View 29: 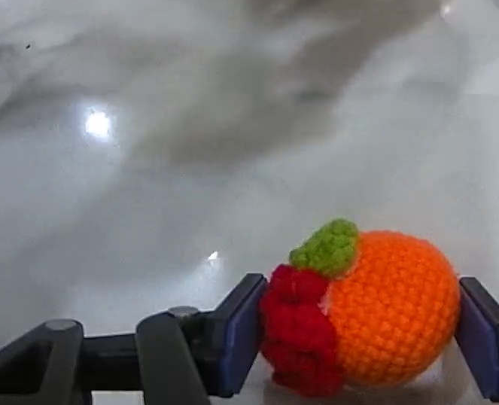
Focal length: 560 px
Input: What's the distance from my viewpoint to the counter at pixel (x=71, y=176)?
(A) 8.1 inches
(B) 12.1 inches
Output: A
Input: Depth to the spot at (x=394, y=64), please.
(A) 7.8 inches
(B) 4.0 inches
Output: A
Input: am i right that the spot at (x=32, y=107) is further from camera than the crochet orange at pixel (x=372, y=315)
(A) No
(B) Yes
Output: B
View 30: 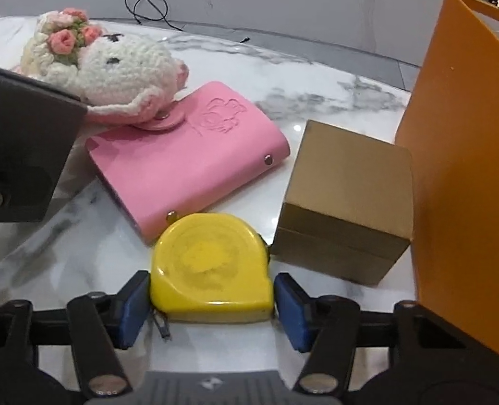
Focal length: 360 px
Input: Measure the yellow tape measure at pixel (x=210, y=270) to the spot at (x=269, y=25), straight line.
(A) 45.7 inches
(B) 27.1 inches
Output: A
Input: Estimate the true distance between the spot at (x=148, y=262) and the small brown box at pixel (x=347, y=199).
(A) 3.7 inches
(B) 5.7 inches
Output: A
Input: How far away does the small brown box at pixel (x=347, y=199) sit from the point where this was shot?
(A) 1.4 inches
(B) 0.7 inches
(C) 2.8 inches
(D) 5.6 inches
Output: D
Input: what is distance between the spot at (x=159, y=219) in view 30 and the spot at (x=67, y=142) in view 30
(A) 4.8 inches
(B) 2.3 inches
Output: B
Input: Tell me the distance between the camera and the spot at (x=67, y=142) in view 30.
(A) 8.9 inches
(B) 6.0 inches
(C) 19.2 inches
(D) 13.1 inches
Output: B
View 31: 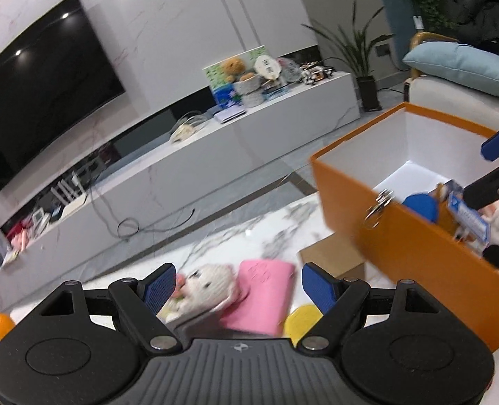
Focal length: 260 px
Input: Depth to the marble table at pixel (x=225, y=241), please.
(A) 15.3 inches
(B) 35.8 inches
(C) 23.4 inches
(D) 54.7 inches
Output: A
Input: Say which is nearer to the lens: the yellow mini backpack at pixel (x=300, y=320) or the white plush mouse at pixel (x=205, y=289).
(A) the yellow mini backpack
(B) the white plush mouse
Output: A
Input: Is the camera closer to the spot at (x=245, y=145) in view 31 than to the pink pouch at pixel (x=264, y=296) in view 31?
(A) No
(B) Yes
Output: A
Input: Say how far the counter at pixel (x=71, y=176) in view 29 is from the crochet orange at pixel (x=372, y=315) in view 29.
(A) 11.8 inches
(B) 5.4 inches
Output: B
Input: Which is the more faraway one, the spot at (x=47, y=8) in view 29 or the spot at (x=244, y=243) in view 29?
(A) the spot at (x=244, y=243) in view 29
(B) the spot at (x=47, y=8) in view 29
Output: B
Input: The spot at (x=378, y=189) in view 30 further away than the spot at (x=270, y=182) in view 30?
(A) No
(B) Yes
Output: A
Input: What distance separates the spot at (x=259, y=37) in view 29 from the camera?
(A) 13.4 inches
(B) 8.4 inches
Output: B
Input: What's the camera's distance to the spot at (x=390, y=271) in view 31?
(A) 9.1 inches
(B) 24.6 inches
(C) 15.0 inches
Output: A
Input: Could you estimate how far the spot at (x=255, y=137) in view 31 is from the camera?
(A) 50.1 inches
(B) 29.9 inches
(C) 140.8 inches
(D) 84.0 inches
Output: A
